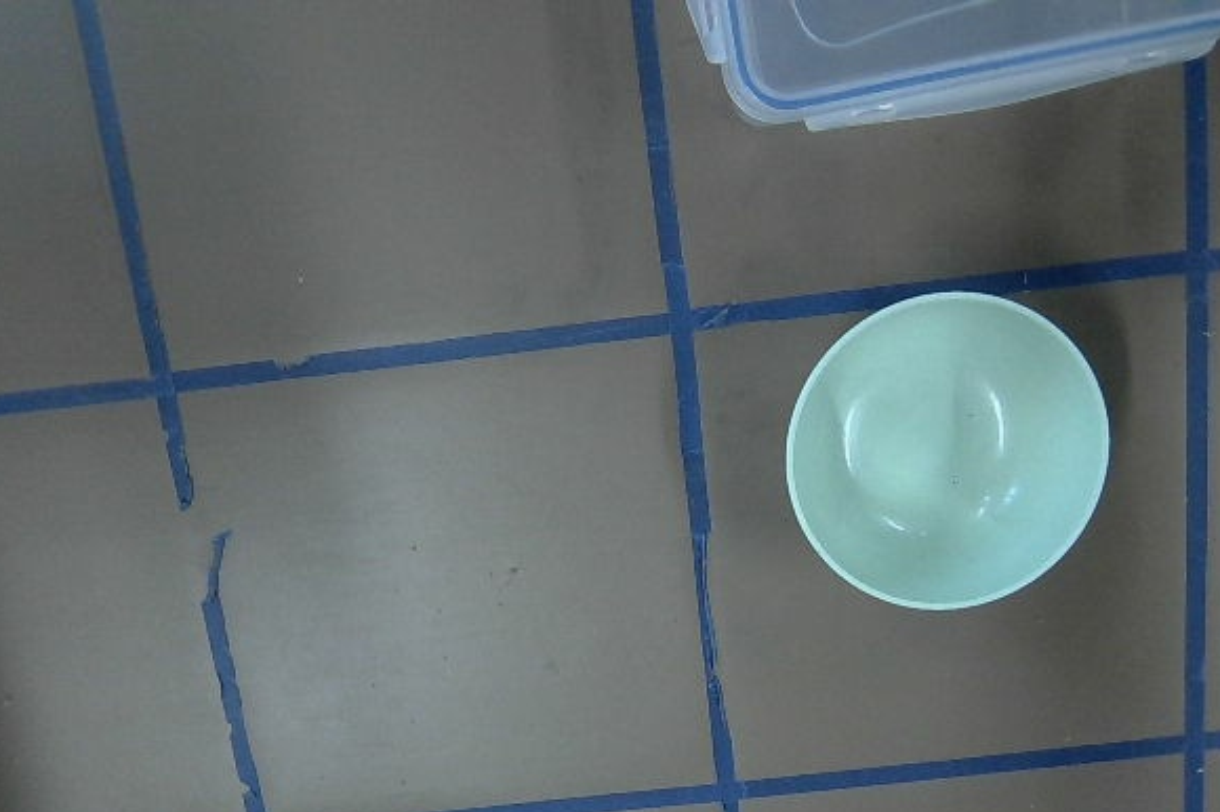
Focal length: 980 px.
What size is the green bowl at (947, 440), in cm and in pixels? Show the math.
True size ≈ 13.3 cm
Edges: (787, 451), (1107, 451)
Size in the image = 1107 - 787 = 320 px
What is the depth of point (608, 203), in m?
0.44
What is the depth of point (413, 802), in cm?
50.7
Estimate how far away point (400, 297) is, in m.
0.45
